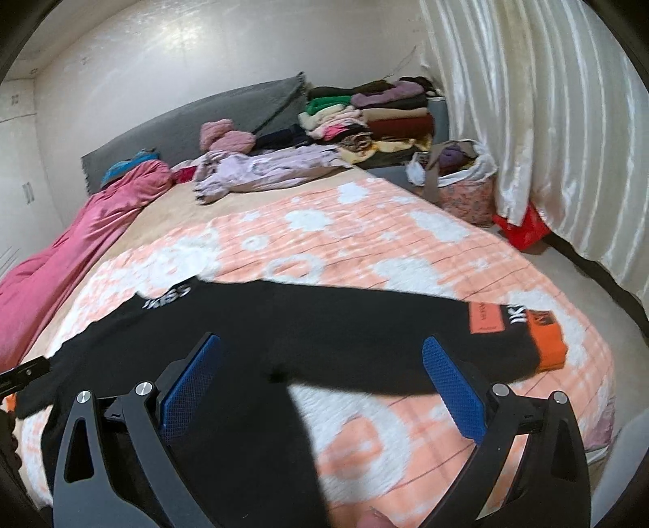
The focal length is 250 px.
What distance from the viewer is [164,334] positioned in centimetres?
29.0

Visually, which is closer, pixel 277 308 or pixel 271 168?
pixel 277 308

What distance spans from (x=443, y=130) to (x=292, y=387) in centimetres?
188.1

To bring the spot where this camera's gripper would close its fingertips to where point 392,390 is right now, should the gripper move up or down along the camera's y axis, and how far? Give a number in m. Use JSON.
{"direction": "down", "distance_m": 0.077}

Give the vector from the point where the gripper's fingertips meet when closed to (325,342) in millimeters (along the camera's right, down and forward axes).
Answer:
(2, 42, 121)

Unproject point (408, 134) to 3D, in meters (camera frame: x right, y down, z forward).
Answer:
(0.601, -0.932, 1.494)

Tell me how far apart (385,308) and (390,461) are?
17.1cm

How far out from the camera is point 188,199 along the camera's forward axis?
0.995m

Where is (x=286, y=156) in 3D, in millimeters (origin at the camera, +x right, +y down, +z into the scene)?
(-197, -611, 1266)

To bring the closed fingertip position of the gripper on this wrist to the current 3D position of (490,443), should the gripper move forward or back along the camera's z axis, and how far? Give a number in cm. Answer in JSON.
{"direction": "back", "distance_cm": 8.9}

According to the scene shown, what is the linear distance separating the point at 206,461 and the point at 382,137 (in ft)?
5.880

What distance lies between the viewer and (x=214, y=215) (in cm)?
71.2

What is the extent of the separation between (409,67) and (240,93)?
4.730ft

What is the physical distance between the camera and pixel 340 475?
14.9 cm

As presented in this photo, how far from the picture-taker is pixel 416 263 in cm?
35.0

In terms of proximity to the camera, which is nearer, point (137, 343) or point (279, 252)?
point (137, 343)

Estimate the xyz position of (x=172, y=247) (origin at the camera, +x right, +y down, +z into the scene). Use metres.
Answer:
(-0.387, -0.052, 0.556)

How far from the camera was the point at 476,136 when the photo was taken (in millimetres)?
1278

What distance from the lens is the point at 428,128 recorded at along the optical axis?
1467 mm

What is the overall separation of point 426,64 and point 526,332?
2.089 meters

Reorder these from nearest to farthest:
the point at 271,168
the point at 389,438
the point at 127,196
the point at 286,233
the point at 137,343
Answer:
the point at 389,438
the point at 137,343
the point at 286,233
the point at 271,168
the point at 127,196

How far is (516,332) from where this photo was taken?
0.209m

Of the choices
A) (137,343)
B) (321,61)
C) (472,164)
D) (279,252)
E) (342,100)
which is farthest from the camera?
(321,61)

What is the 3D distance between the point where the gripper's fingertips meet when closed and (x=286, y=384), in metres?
0.124

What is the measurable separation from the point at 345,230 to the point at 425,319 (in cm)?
26.0

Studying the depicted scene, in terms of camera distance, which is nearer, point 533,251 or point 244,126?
point 533,251

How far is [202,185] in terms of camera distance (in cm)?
88.8
